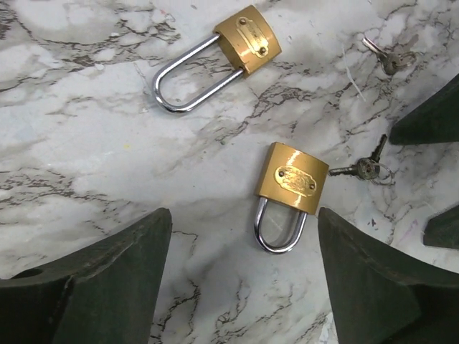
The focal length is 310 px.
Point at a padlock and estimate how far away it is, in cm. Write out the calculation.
Location: (244, 36)
Edge pixels: (200, 43), (226, 85)
Size in pixels = √((226 - 200)² + (85 - 43)²) = 49 px
Physical size ≈ 2.4 cm
Distance = focal length × physical size / size in pixels = 310 × 2.4 / 49 = 15.2 cm
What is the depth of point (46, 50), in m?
0.136
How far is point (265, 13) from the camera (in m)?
0.180
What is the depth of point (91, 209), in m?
0.141
